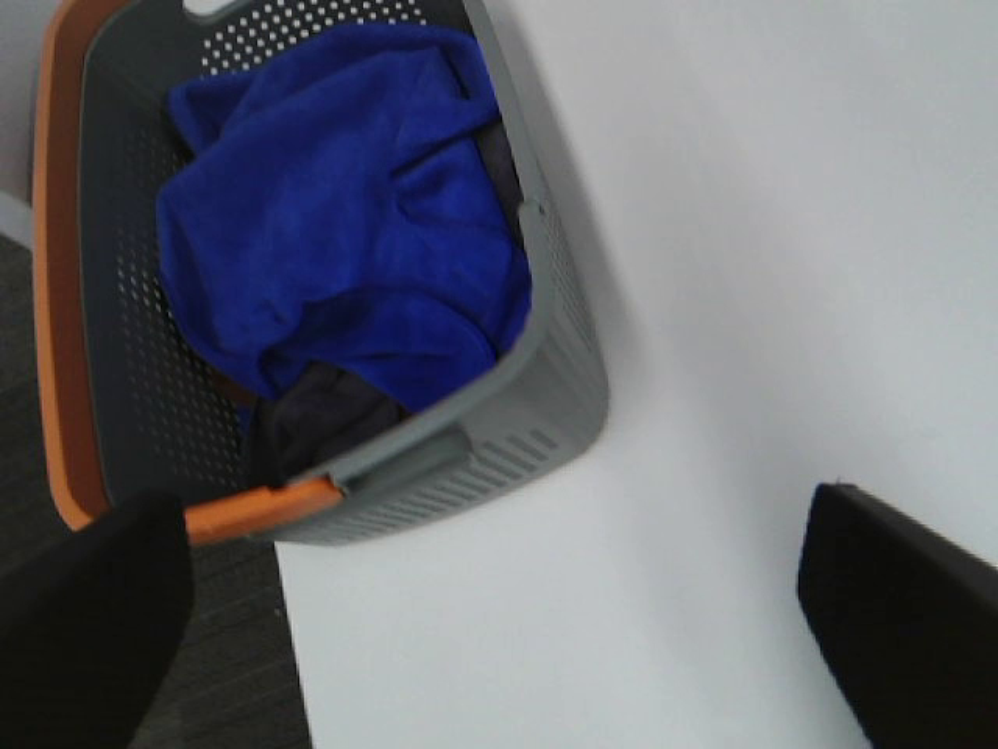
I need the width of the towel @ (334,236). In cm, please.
Something like 22.2 cm.
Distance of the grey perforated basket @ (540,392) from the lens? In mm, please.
About 356 mm.
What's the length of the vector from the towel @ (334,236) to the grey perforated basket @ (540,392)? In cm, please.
22.9 cm
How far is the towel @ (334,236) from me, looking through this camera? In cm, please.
52.0 cm from the camera.
